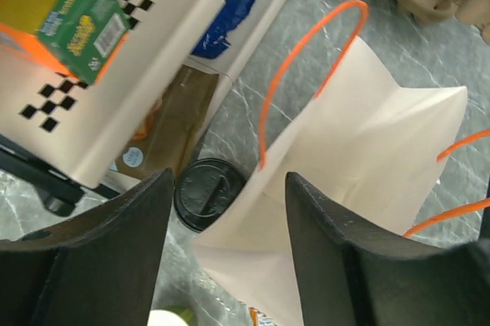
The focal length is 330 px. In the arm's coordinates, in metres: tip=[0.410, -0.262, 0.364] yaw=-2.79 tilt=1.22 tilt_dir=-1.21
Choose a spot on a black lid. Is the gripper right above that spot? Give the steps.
Black lid: pixel (209, 183)
Going straight down, the gripper lands at: (246, 229)
Error right in the image ≈ -0.039 m
Error up in the image ≈ 0.044 m
Image right, in the arm's axes = (cos(yaw), sin(yaw)) = (cos(-2.79), sin(-2.79)) = (-0.939, -0.344)
Image up, in the arm's axes = (-sin(yaw), cos(yaw)) = (0.344, -0.939)
Move = error right * image right + error up * image up = -0.039 * (-0.939, -0.344) + 0.044 * (0.344, -0.939) = (0.052, -0.028) m
Goal = tip + move = (0.410, -0.262) + (0.052, -0.028) = (0.462, -0.290) m
Distance to move = sqrt(0.052^2 + (-0.028)^2) = 0.059 m
Lined up (within 0.02 m)? 0.059 >= 0.02, so no
